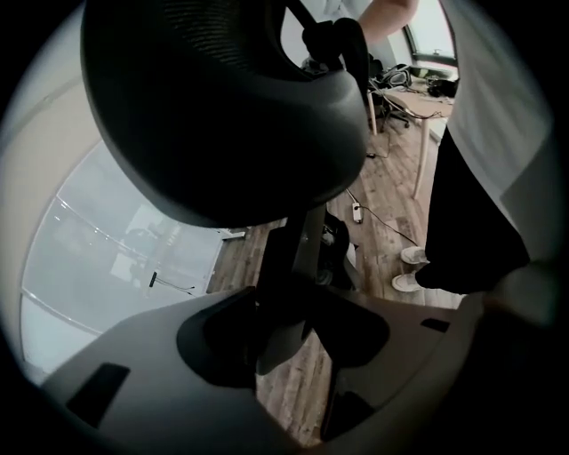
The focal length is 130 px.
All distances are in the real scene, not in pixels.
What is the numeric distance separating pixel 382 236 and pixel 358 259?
26.8 cm

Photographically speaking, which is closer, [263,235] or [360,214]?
[360,214]

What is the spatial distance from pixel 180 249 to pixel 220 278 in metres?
0.691

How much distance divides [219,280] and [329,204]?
69.77 inches

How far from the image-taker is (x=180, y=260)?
1.543 meters

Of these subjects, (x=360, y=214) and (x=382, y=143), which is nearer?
(x=360, y=214)

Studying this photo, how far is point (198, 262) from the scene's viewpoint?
1771mm

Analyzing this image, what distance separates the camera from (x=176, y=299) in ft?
4.554

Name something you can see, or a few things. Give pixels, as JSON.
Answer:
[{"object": "rounded black mesh backrest", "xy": [222, 106]}]

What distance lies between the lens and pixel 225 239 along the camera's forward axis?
7.149 feet

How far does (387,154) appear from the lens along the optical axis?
1253 millimetres

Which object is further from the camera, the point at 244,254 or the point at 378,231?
the point at 244,254

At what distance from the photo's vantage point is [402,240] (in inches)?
32.04

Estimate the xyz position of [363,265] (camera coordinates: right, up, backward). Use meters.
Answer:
(0.593, -0.300, -0.908)

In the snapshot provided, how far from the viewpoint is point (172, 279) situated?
1.415 m

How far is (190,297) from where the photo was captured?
1.559 metres

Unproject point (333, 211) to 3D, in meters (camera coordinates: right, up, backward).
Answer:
(0.496, 0.148, -1.302)

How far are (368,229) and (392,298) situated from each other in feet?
1.828
